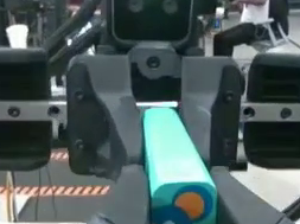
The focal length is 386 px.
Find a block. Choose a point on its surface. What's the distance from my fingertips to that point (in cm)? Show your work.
Where the fingertips would meet: pixel (182, 184), depth ≈ 11.0 cm
Block: pixel (173, 154), depth ≈ 10.8 cm
Forward = object depth - fingertip depth = 10.8 - 11.0 = -0.2 cm
Right of the fingertips ≈ -0.3 cm
Down from the fingertips ≈ -0.9 cm
Straight-line distance = √(forward² + right² + down²) = √((-0.2)² + (-0.3)² + (-0.9)²) = 1.0 cm
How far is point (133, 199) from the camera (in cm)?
8.3
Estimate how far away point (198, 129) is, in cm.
15.8
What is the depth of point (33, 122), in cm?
19.9
